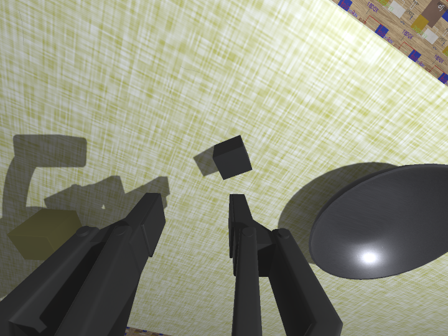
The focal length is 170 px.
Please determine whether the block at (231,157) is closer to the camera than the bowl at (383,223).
yes
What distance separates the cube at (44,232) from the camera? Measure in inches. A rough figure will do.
8 inches
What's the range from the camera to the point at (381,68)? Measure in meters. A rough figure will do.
0.16 meters
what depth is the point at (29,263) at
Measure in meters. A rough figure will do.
0.30 meters
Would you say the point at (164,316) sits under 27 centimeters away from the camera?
no
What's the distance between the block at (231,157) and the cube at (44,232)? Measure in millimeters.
242 millimeters
